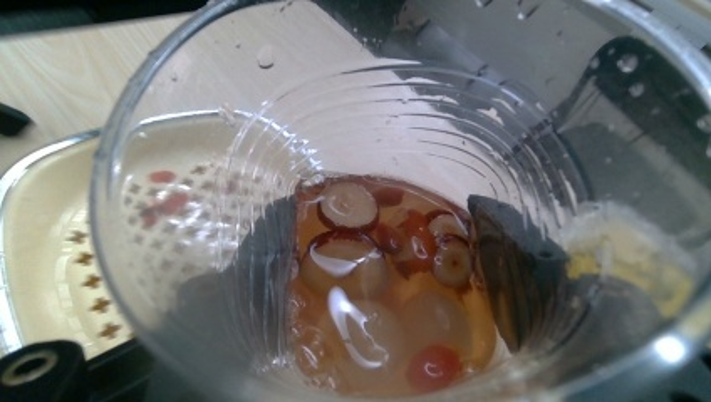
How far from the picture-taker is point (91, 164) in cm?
32.7

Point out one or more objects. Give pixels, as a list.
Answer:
- clear plastic cup (378, 252)
